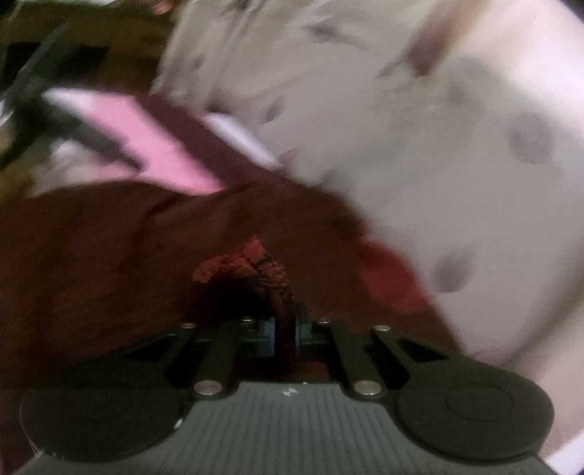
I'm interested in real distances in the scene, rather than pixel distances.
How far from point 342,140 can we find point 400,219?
0.557 ft

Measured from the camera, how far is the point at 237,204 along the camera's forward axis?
312 millimetres

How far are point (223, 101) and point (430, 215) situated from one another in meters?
0.599

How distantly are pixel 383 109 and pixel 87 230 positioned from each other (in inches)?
16.63

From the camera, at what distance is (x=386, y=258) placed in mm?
379

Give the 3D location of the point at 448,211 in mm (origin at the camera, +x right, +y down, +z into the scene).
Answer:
(222, -46, 334)

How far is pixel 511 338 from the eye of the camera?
266 millimetres

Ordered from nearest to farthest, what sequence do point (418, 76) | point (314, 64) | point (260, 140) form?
1. point (418, 76)
2. point (314, 64)
3. point (260, 140)

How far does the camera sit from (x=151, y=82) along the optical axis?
82.4 centimetres

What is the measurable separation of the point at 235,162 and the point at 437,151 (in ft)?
1.071

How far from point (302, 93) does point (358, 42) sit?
0.163 m

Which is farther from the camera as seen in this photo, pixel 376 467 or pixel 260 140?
pixel 260 140

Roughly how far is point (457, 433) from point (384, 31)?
53.9 centimetres

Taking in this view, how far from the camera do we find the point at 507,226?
0.896ft

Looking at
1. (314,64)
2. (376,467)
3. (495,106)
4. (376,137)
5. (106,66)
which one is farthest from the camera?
(106,66)

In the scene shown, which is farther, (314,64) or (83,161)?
(314,64)

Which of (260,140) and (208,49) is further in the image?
(208,49)

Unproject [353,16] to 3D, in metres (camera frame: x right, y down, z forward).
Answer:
(0.124, -0.452, 0.386)

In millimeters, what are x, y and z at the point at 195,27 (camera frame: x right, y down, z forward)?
(-346, -789, 706)

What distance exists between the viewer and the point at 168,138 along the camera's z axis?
410 millimetres

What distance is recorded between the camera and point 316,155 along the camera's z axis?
48.7 centimetres

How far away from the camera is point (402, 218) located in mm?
386

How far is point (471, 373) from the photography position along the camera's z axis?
5.3cm
